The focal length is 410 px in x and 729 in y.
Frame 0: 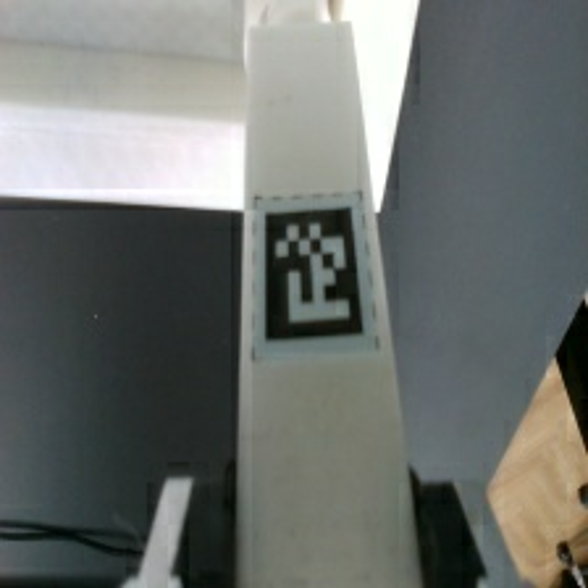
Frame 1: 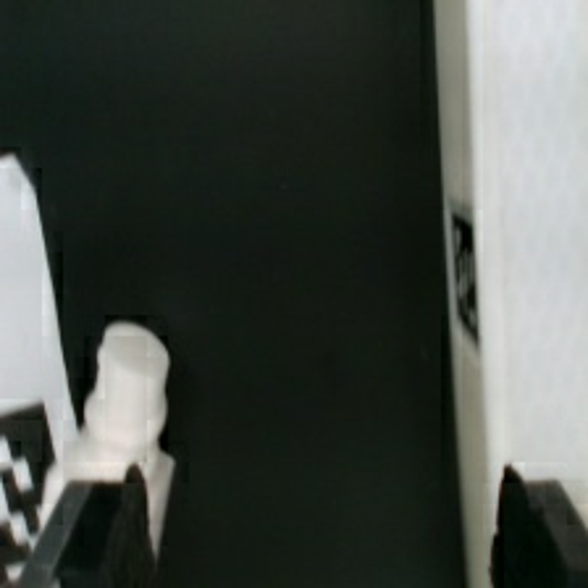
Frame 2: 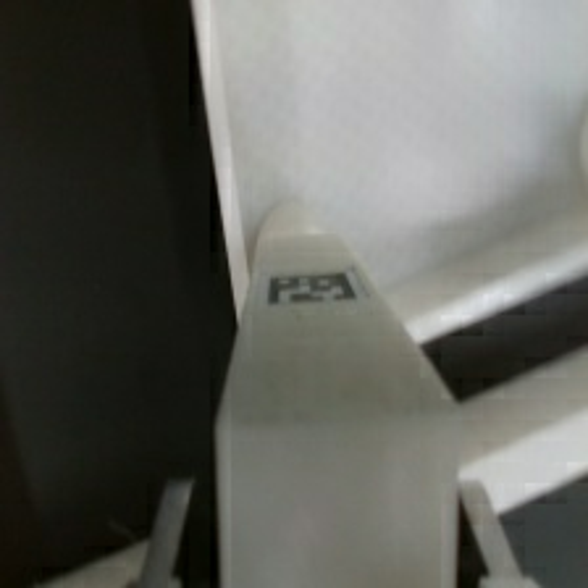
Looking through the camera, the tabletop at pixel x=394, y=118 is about 18.7 centimeters away.
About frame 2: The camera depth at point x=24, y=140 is 16.6 centimeters.
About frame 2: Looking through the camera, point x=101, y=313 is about 18.4 centimeters away.
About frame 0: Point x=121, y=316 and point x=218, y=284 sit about 6.2 centimeters from each other.
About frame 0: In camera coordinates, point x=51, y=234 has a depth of 22.6 centimeters.
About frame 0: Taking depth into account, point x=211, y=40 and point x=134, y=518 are 27.5 centimeters apart.
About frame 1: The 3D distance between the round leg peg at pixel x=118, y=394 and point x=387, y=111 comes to 9.8 centimeters.
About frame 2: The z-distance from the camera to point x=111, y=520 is 20.3 centimeters.
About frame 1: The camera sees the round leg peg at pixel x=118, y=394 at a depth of 12.6 centimeters.
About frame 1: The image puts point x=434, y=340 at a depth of 14.5 centimeters.
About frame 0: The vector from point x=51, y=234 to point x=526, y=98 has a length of 25.0 centimeters.
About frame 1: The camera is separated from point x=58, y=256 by 15.0 centimeters.
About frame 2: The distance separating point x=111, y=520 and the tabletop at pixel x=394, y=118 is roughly 17.3 centimeters.
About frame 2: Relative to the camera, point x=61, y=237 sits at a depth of 17.5 centimeters.
